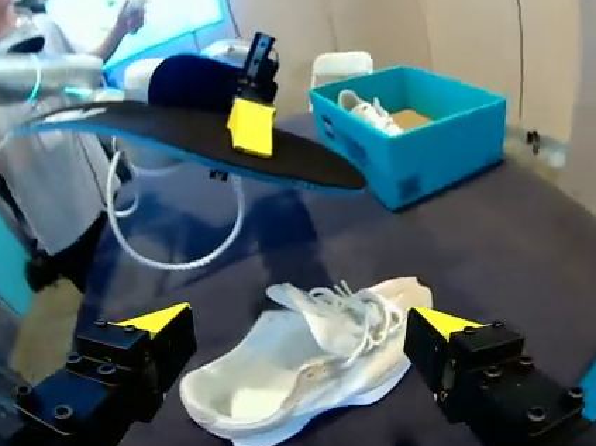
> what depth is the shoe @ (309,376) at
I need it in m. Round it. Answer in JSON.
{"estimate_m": 0.22}
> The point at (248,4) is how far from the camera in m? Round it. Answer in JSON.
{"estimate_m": 1.49}
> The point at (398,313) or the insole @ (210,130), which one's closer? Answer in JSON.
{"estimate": "insole @ (210,130)"}
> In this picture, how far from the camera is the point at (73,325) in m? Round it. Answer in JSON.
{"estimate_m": 1.43}
